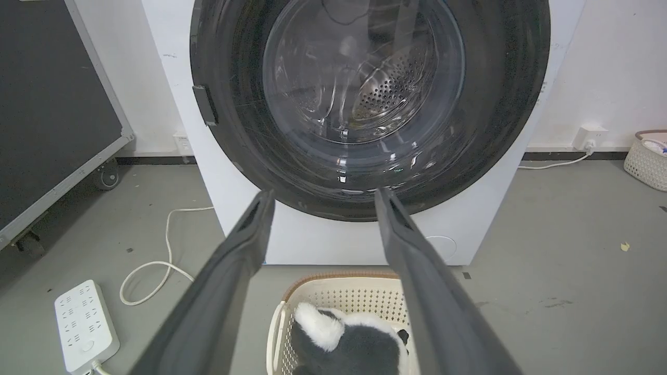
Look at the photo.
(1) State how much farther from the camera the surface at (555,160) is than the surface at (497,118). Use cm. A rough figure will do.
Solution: 67
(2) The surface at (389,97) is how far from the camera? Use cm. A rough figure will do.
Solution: 44
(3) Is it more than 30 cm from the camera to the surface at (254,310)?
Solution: yes
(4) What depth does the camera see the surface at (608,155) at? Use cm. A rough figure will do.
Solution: 103
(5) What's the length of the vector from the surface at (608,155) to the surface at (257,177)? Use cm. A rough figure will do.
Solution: 145
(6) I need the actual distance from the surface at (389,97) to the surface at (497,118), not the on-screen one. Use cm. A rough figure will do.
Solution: 17
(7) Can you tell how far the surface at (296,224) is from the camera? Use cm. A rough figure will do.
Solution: 56
